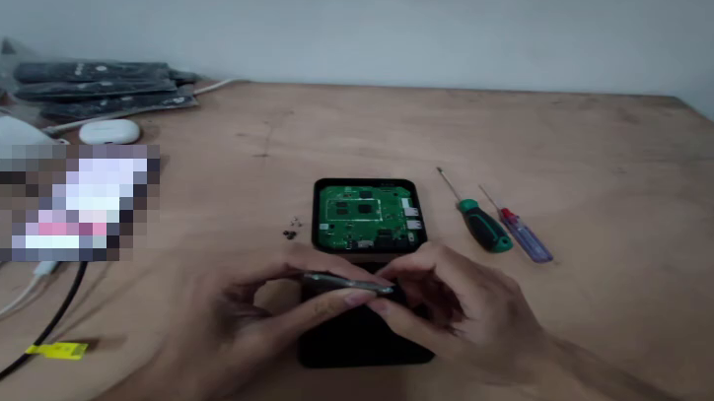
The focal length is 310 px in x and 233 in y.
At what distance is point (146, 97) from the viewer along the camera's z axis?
0.399 metres

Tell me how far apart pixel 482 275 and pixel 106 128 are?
0.438 meters

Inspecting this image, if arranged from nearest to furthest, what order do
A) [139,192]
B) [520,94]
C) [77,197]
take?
[77,197], [139,192], [520,94]

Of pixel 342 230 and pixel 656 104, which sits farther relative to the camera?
pixel 656 104

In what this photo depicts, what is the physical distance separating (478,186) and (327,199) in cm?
18.2

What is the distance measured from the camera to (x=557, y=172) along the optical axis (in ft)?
1.318

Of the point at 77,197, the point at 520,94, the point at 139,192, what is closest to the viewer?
the point at 77,197

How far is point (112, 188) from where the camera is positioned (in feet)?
1.067

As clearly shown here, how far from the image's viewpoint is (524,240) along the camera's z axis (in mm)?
316

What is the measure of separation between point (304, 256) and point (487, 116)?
434 millimetres

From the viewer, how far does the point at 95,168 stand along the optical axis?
1.035 ft

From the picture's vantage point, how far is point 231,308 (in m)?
0.164

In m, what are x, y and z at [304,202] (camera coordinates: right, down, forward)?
(-0.057, 0.003, 0.335)

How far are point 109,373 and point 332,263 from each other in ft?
0.690

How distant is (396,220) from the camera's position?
31.8cm

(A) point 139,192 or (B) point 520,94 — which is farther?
(B) point 520,94

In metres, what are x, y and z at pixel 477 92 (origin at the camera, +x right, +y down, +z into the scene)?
(0.201, -0.235, 0.523)

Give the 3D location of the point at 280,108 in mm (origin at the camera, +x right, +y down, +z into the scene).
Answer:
(-108, -170, 446)

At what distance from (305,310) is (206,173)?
258 millimetres

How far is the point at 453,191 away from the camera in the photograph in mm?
363

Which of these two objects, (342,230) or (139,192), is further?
(139,192)

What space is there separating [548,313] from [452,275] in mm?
164

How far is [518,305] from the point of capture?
7.13 inches
